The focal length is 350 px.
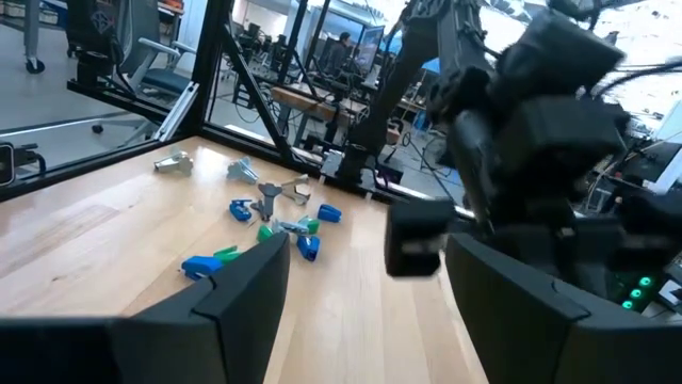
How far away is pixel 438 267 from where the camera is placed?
0.736ft

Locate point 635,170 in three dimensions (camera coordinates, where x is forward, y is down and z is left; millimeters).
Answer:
(3337, -216, -2881)

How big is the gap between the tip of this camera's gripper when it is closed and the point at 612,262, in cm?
18.8

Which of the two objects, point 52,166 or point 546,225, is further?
point 52,166

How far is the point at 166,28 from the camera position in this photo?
384.0 centimetres

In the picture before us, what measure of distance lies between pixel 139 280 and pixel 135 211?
5.19 inches

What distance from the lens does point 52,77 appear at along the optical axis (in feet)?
10.944

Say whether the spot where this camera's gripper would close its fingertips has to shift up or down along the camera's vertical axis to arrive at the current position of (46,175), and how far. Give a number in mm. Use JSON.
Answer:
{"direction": "up", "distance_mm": 39}

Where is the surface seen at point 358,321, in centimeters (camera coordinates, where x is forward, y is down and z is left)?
(38.3, 14.3, -2.1)

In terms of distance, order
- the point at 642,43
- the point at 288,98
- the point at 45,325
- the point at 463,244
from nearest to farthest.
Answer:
1. the point at 45,325
2. the point at 463,244
3. the point at 288,98
4. the point at 642,43

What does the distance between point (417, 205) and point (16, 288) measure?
32.4 cm

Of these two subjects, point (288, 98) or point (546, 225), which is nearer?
point (546, 225)

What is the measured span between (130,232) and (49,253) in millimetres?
77

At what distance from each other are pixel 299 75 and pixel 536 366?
267.6cm

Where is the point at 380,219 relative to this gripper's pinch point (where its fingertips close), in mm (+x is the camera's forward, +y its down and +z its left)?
(576, 34, -71)

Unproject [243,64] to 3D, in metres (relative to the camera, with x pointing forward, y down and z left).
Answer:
(0.751, -0.278, 0.210)

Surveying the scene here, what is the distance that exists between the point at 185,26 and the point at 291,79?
206.4cm

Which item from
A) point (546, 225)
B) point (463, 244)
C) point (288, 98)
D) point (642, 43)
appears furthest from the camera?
point (642, 43)

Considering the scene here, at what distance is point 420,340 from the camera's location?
0.389 metres

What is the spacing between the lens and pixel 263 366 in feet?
0.274

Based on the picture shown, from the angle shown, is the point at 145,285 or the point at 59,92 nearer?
the point at 145,285

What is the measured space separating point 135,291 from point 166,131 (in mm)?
455

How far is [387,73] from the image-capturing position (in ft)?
2.031

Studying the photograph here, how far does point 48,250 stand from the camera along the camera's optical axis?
0.320m

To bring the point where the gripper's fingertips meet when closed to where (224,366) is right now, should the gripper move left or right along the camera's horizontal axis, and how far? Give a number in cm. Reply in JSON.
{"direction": "left", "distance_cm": 3.1}

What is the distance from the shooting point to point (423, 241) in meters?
0.212

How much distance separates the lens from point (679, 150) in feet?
10.215
